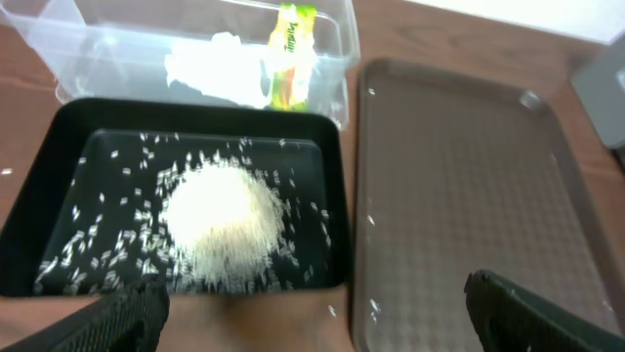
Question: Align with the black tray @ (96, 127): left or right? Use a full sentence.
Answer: With respect to the fingers, the black tray @ (96, 127) is located on the left.

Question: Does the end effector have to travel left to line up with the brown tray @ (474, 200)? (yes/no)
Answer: No.

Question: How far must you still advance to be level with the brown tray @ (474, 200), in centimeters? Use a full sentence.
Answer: The remaining forward travel before the fingers are even with the brown tray @ (474, 200) is 25.5 centimeters.

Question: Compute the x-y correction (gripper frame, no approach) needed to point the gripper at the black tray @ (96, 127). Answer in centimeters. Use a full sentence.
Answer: Aligning the claw with the black tray @ (96, 127) in the end effector's frame takes 23.0 centimeters left and 2.7 centimeters down.

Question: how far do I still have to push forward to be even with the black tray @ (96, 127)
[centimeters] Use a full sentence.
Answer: The forward distance from the fingertips along the tool axis to the black tray @ (96, 127) is 24.8 centimeters.

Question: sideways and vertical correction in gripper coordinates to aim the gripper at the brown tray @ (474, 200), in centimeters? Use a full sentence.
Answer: The alignment correction needed for the brown tray @ (474, 200) in the gripper's frame is 19.0 centimeters right and 11.9 centimeters down.

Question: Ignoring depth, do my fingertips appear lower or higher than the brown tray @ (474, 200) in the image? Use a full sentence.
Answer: The fingertips are lower in the image.

